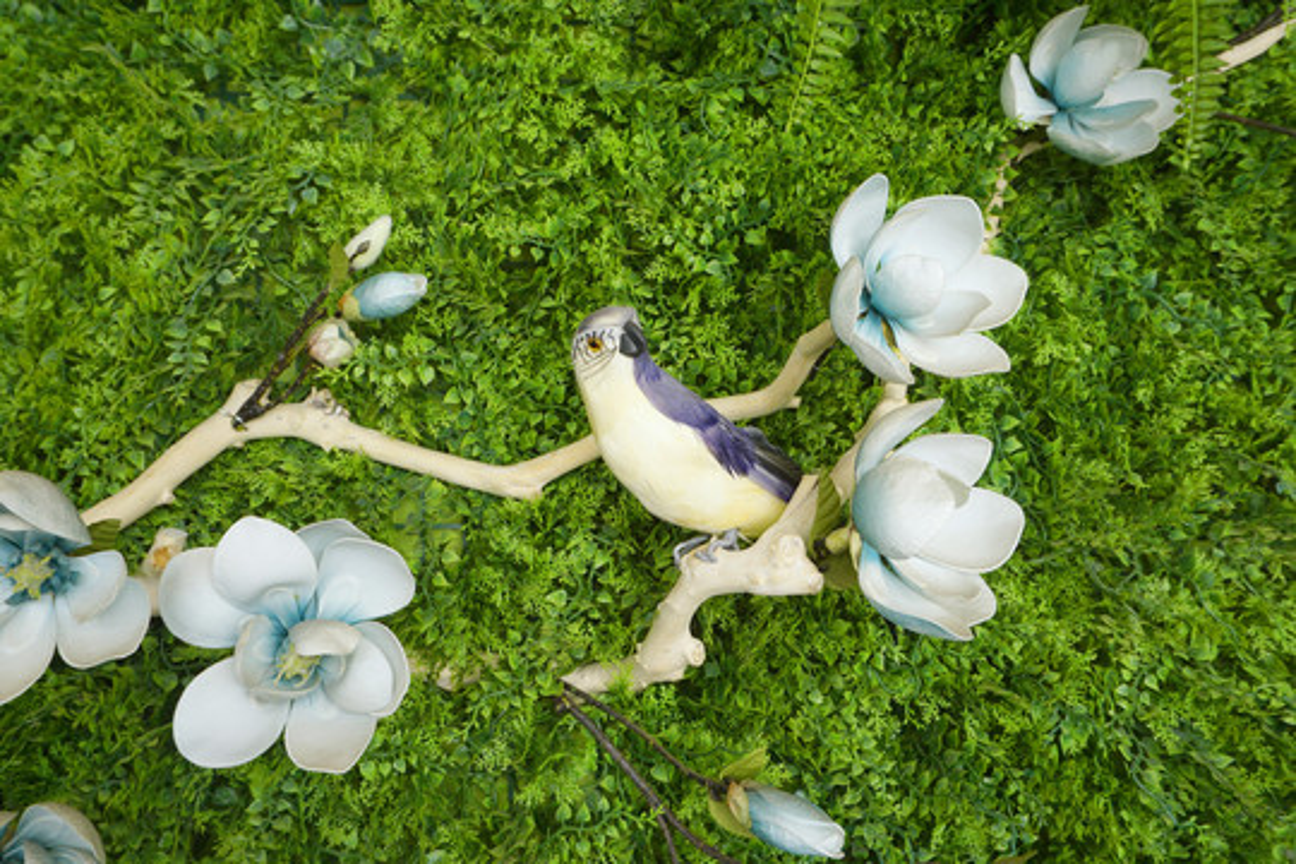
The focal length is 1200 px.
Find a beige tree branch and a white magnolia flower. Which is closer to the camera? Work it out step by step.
Beige tree branch: at (399, 452), depth ≈ 90.1 cm
White magnolia flower: at (289, 642), depth ≈ 74.8 cm
Compare the depths: 74.8 < 90.1
Answer: white magnolia flower
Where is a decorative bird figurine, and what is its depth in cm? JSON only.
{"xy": [675, 440], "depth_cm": 77.2}
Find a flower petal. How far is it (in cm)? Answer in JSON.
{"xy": [865, 327], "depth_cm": 76.5}
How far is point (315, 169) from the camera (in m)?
0.937
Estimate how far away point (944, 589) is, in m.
0.706
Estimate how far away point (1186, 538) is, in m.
0.951
